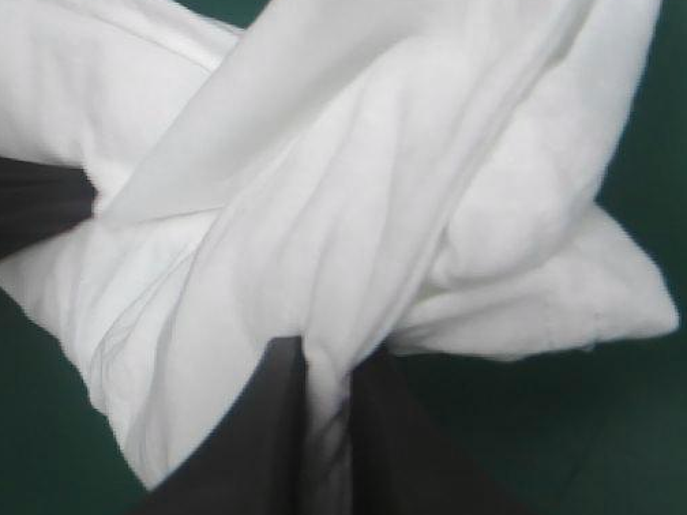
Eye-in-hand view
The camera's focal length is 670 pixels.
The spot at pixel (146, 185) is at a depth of 18 cm.
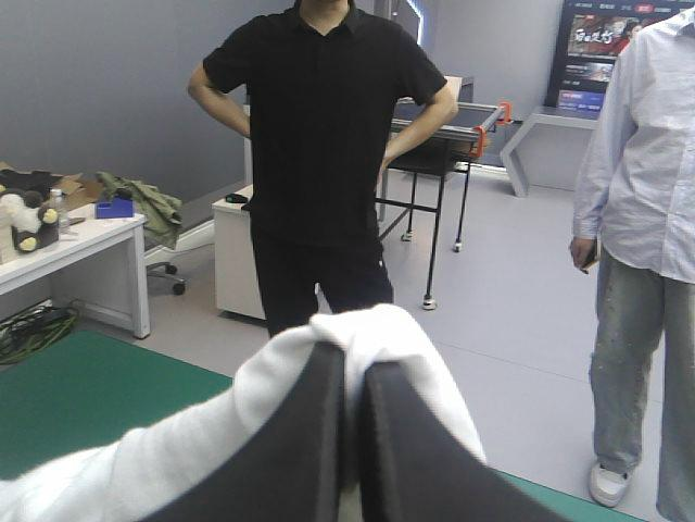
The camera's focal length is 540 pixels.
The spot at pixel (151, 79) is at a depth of 295 cm.
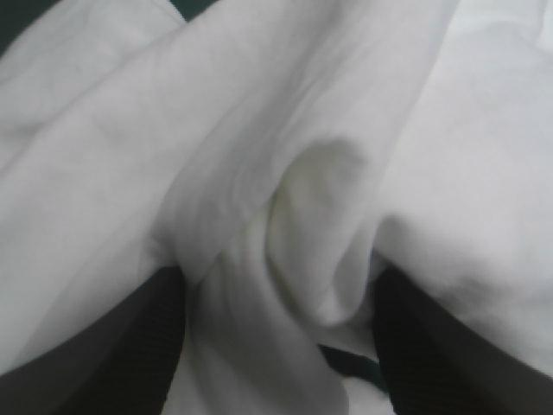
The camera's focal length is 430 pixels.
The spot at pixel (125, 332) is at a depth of 8 cm.
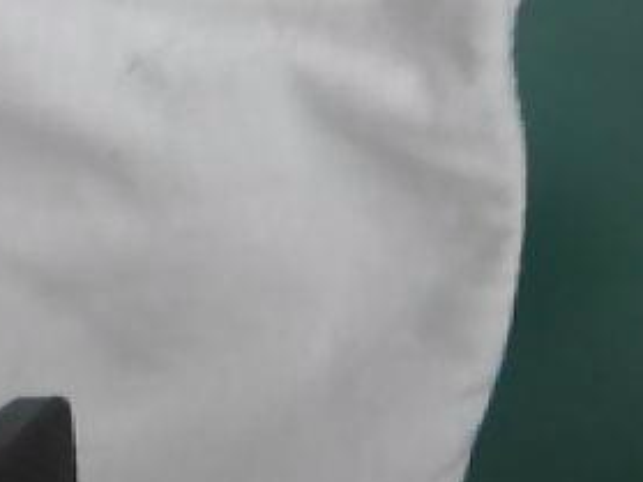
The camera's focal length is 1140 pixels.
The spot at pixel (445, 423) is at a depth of 19 cm.
